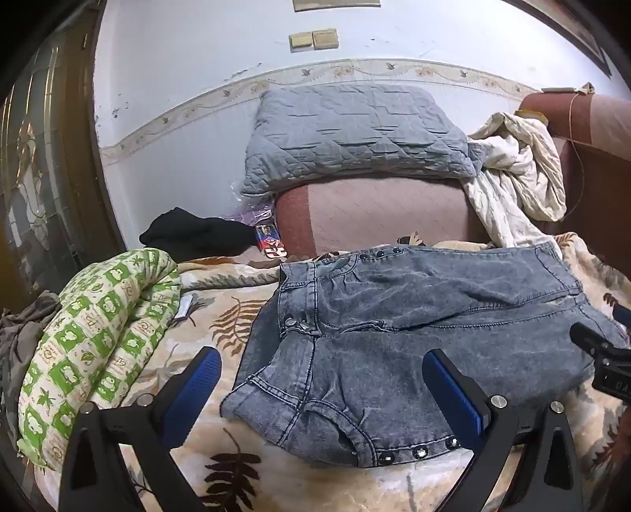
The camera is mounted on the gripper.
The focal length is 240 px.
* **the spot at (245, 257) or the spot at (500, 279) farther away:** spot at (245, 257)
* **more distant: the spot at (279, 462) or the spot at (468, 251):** spot at (468, 251)
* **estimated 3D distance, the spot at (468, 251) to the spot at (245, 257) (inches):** 20.9
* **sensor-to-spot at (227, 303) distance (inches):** 17.6
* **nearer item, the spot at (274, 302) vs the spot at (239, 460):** spot at (239, 460)
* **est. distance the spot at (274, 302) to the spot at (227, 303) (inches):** 4.3
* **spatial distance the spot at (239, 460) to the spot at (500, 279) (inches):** 19.0
